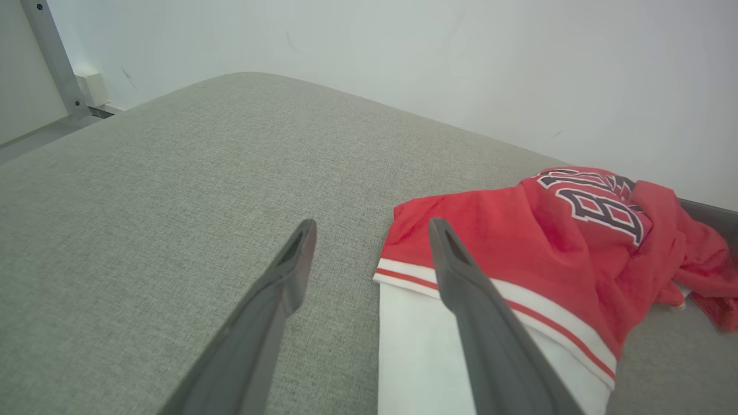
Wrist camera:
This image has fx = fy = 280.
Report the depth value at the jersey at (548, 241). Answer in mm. The camera is 159 mm from the jersey at (548, 241).
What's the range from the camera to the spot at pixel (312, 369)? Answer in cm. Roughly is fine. Close to 15 cm.
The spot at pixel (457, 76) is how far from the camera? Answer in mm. Looks like 538 mm.
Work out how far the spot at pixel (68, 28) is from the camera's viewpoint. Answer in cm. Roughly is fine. 65 cm, roughly.
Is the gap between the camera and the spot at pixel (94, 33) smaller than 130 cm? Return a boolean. true
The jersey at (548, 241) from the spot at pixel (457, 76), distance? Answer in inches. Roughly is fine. ~19 in
